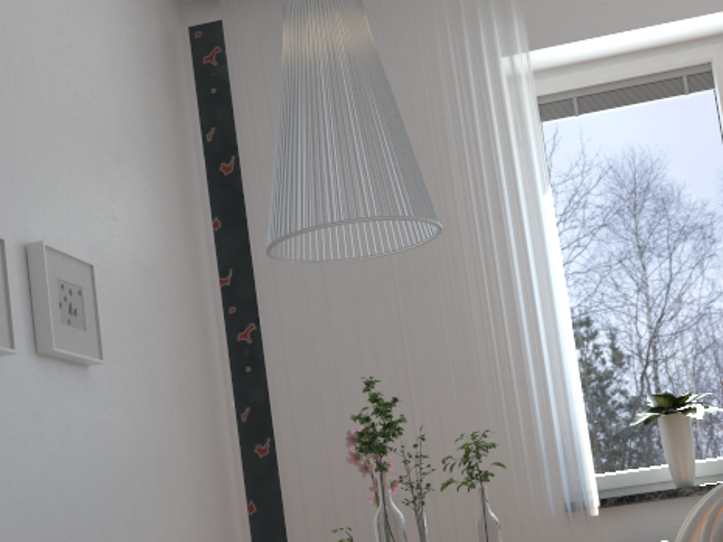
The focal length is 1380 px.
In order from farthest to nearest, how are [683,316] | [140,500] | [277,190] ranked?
[683,316], [140,500], [277,190]

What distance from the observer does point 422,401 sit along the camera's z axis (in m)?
4.50

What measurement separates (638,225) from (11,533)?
259 centimetres

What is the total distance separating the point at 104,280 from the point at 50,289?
0.49 metres

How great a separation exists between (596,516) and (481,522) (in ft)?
6.22

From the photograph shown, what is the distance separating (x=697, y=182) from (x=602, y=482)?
108cm

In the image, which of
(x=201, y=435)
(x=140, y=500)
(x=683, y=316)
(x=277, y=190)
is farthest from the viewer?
(x=683, y=316)

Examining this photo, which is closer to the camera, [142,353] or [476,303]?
[142,353]

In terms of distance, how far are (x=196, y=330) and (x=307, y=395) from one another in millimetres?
426

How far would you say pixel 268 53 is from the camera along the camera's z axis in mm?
4831

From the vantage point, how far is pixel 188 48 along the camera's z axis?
4988 millimetres

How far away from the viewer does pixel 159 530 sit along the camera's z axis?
3.89m

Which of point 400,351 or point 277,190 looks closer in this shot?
point 277,190

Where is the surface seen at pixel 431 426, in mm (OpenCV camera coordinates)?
(229, 508, 4485)

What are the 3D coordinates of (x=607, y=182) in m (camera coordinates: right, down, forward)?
(0.85, -0.30, 4.84)

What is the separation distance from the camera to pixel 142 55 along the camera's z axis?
4.53 meters

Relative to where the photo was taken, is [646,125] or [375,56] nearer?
[375,56]

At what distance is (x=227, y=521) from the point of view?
4.51 m

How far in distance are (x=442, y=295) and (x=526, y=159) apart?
1.71ft

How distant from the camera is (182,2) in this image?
16.5 feet

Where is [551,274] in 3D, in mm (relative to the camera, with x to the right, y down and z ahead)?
(617, 12, 4517)

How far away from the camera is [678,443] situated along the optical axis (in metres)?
4.38

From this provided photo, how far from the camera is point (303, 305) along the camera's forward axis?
467 centimetres
